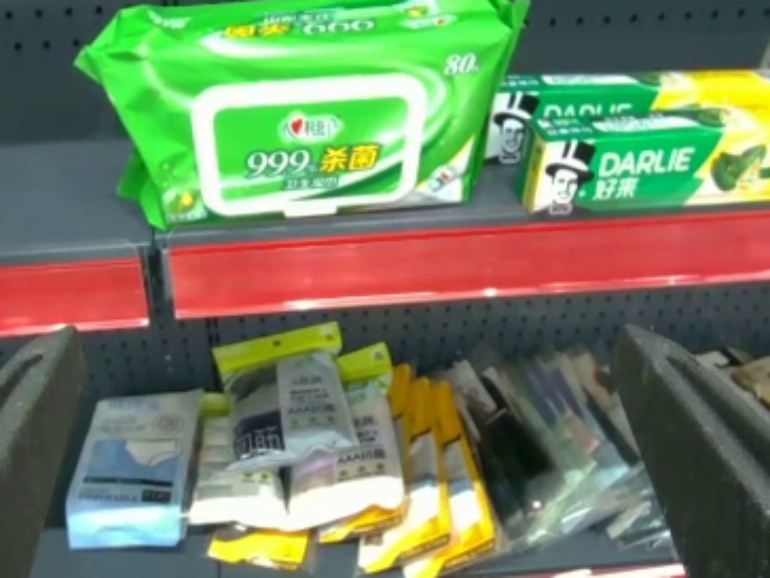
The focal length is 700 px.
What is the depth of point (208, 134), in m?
0.335
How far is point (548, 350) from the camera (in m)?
0.814
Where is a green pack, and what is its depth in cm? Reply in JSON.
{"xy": [301, 102], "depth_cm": 32.6}
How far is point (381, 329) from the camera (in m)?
0.793
